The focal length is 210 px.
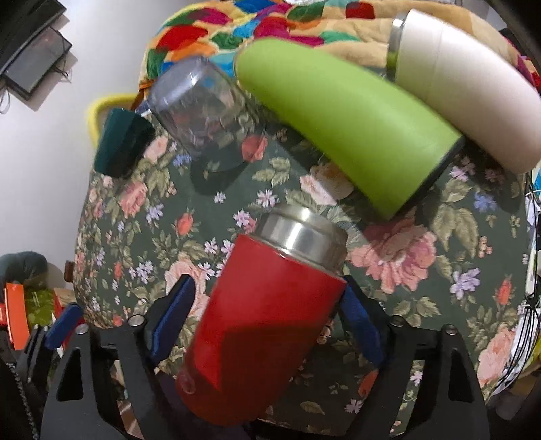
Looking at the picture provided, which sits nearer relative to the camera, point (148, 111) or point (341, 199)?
point (341, 199)

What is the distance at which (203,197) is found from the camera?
0.573 ft

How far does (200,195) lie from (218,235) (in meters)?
0.043

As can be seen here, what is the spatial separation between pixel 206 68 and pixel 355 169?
112 millimetres

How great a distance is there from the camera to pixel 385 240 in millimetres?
116

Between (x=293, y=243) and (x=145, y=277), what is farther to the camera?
(x=145, y=277)

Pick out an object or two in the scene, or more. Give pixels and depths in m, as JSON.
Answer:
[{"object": "red cup", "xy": [267, 325], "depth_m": 0.078}]

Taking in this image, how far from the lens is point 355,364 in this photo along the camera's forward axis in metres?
0.102

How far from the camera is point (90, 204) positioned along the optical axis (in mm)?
367

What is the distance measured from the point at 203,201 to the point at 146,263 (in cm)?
9.0

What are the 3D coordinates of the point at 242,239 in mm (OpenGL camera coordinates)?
(-9, -7, -91)

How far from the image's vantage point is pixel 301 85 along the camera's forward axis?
0.338 ft

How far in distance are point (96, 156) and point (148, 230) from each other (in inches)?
5.43

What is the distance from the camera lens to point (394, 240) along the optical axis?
114 millimetres

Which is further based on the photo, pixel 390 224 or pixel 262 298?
pixel 390 224

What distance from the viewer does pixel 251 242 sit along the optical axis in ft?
0.283

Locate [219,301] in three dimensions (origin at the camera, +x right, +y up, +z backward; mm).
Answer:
(-20, -35, -88)

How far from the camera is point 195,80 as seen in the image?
102 mm
